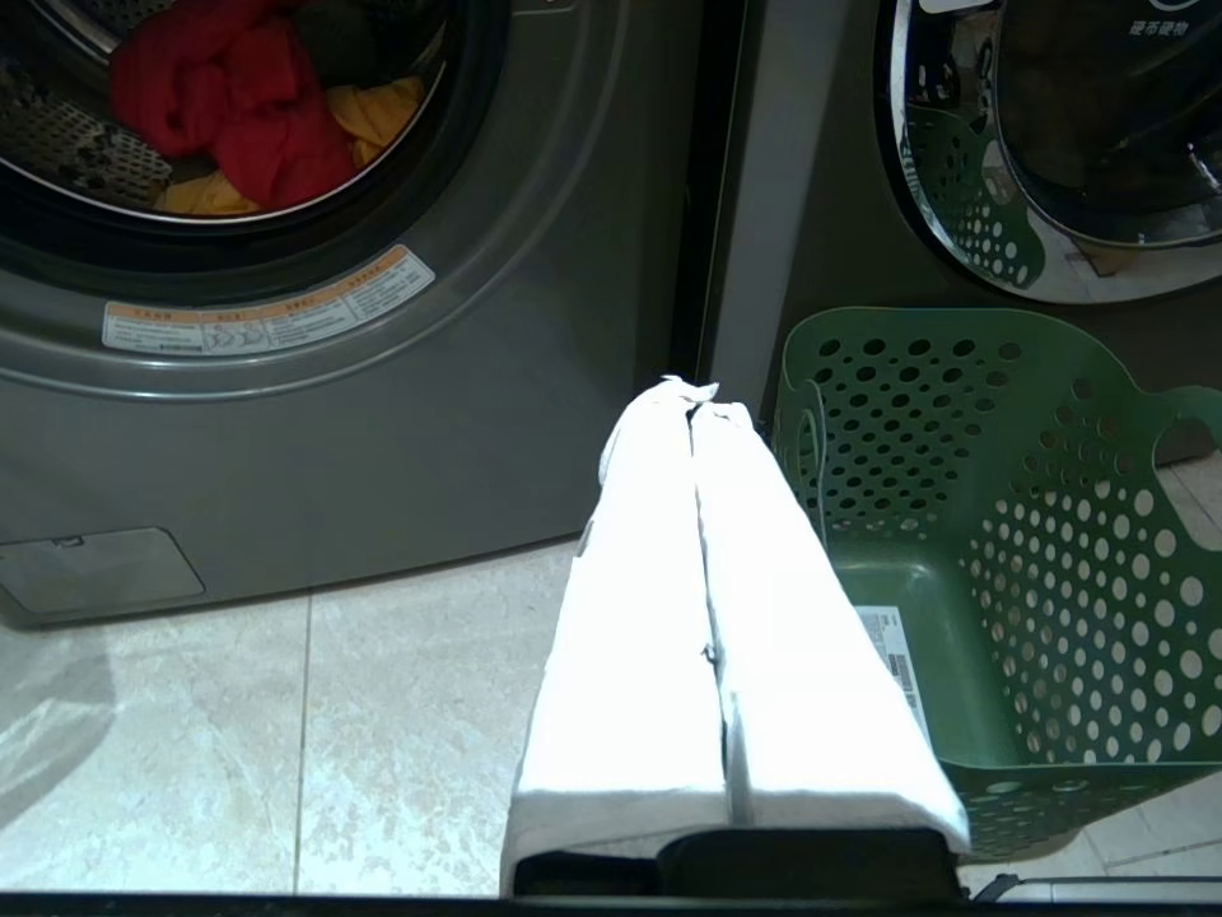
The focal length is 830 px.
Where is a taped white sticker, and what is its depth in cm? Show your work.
Pixel: (149, 329)
Opposite edges: (105, 343), (435, 278)
Size in the image = √((435 - 105)² + (343 - 278)²) = 336 px
Physical size ≈ 24.7 cm
Depth = focal length × physical size / size in the image = 830 × 24.7 / 336 = 61.0 cm
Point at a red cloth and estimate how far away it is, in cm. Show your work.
Pixel: (218, 91)
Opposite edges: (138, 134), (314, 77)
Size in the image = √((314 - 138)² + (134 - 77)²) = 185 px
Physical size ≈ 14.6 cm
Depth = focal length × physical size / size in the image = 830 × 14.6 / 185 = 65.5 cm
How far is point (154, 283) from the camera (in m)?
0.587
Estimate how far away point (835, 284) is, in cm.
67.2
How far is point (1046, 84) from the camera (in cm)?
55.8
